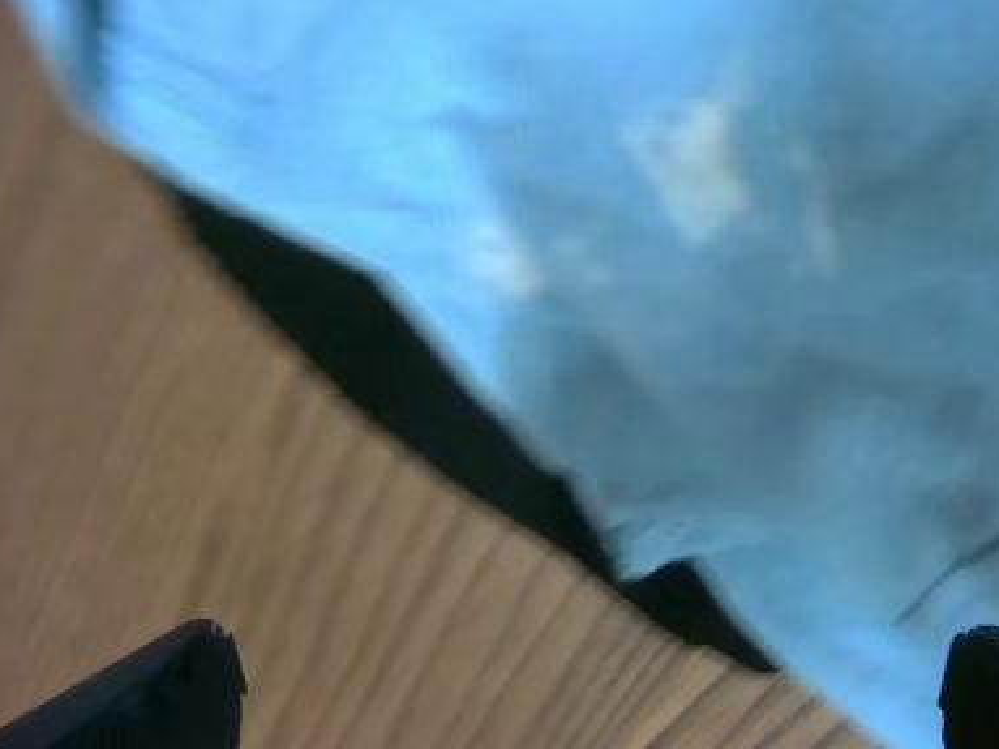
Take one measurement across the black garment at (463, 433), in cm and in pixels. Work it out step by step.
Real size ≈ 15.0 cm
Endpoints: (203, 200), (699, 644)
Apparent size = √((699 - 203)² + (644 - 200)²) = 666 px
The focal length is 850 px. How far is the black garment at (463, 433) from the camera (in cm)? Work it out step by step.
Depth = focal length × real size / apparent size = 850 × 15.0 / 666 = 19.1 cm
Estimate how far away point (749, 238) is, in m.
0.147
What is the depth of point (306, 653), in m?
0.227
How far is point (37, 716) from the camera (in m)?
0.069
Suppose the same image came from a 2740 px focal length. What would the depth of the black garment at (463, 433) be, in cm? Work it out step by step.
Depth = focal length × real size / apparent size = 2740 × 15.0 / 666 = 61.7 cm
